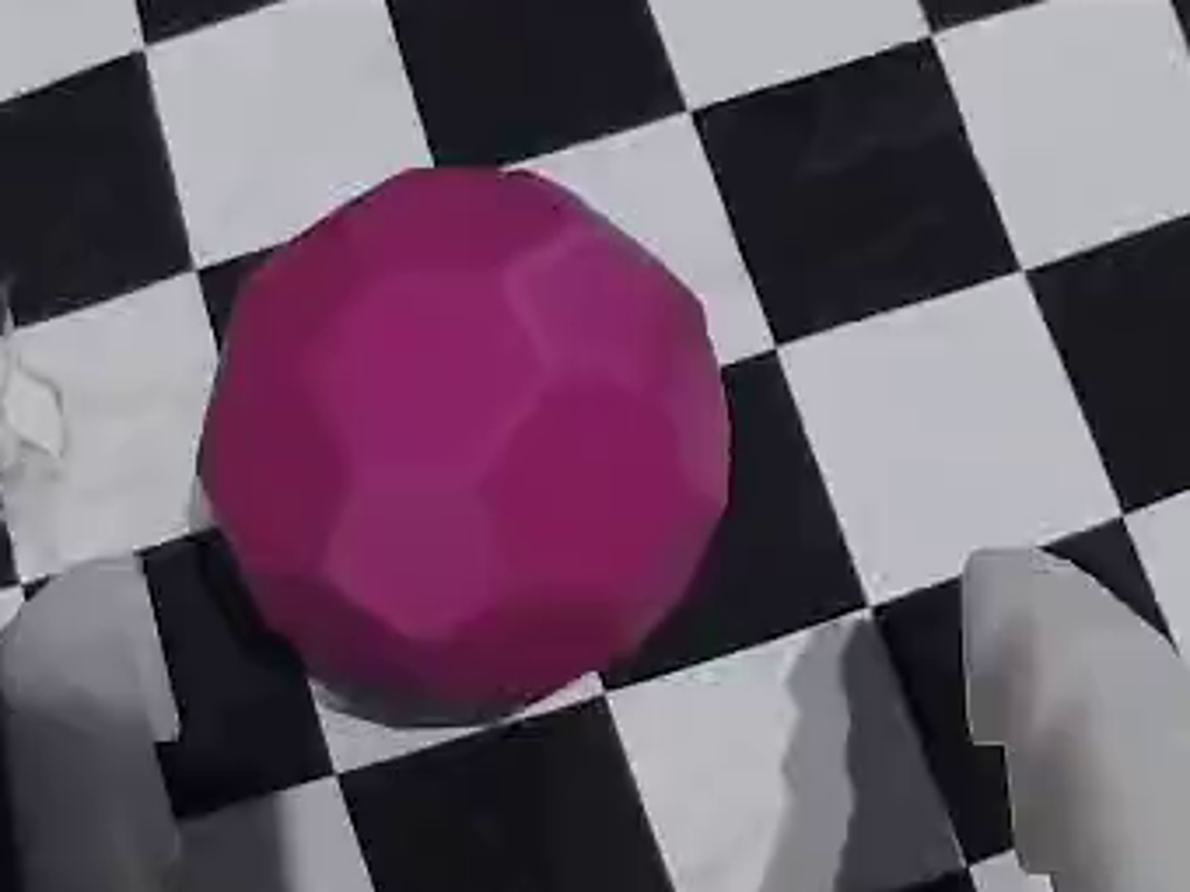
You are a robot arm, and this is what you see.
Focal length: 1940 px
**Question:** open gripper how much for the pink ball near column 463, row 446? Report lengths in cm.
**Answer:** 3.2 cm

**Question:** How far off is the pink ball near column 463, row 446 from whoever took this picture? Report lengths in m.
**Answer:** 0.106 m

